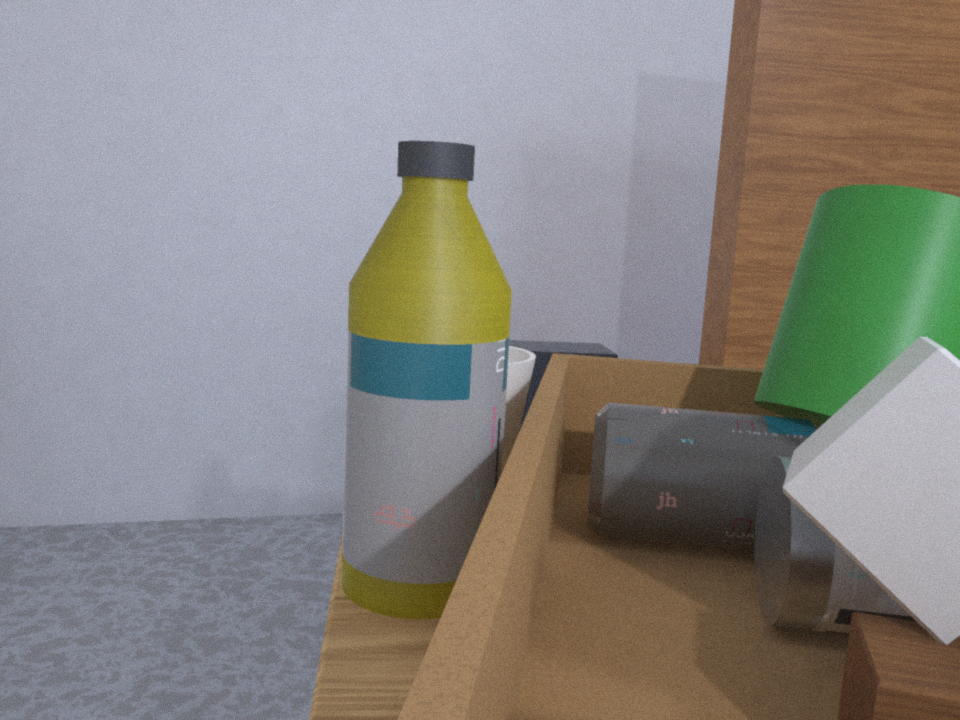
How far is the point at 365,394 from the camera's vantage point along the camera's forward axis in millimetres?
316

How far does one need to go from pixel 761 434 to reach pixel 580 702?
0.17m

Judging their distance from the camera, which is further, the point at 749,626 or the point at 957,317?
the point at 957,317

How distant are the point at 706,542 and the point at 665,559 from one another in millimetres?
21

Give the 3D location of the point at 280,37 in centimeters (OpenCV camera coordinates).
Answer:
(-62.0, -100.3, 257.5)

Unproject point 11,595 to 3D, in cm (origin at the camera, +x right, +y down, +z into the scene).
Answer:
(-124.2, 62.4, 219.5)

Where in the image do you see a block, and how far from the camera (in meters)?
(894,483), 0.234 meters

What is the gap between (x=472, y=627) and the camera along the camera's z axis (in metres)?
0.17

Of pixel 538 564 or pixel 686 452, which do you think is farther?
pixel 686 452

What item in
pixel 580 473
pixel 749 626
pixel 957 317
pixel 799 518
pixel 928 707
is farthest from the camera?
pixel 580 473

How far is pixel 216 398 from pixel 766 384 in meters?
2.54

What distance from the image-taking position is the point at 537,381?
2.17 m

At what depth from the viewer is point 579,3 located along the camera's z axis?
9.150 ft

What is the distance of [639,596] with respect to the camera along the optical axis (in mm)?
346

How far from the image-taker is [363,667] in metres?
0.29

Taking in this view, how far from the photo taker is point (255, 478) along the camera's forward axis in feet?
9.21

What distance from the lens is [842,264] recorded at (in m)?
0.38
